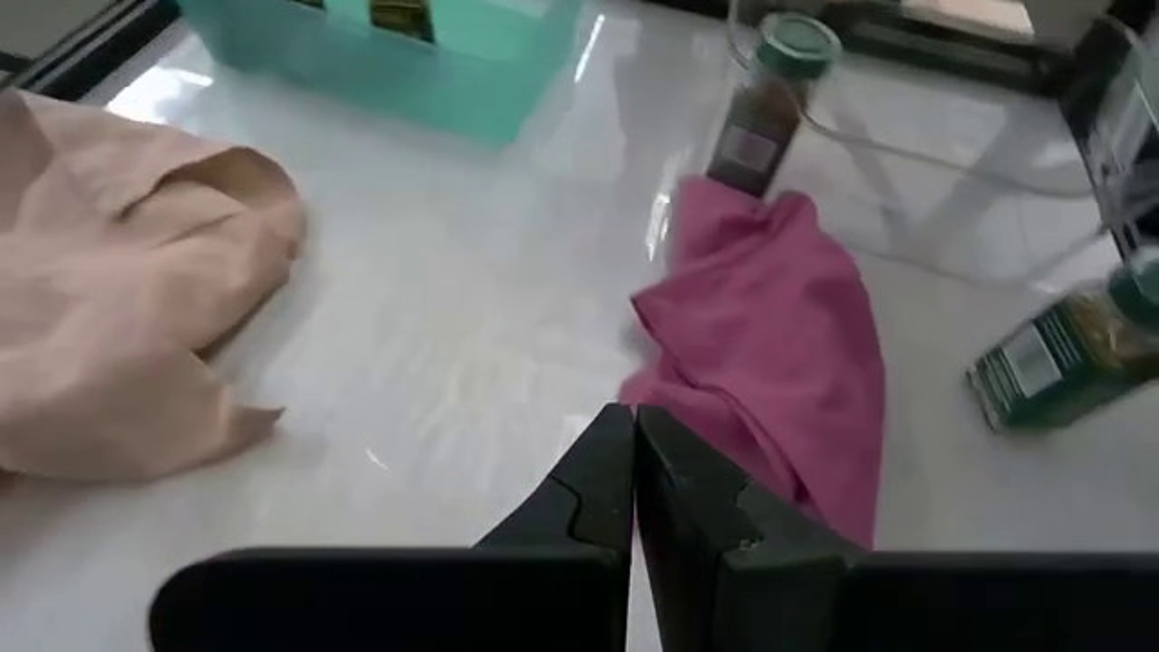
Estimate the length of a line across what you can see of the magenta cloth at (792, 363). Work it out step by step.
Real size ≈ 12.1 cm
Edges: (657, 345), (882, 375)
Apparent size = √((882 - 657)² + (375 - 345)²) = 227 px
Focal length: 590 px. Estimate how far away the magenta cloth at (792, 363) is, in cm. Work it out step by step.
Distance = focal length × real size / apparent size = 590 × 12.1 / 227 = 31.4 cm
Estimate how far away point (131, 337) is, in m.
0.255
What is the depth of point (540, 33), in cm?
38.9
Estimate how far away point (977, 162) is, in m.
0.465
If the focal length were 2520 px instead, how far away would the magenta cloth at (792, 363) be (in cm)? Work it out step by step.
Distance = focal length × real size / apparent size = 2520 × 12.1 / 227 = 134.3 cm
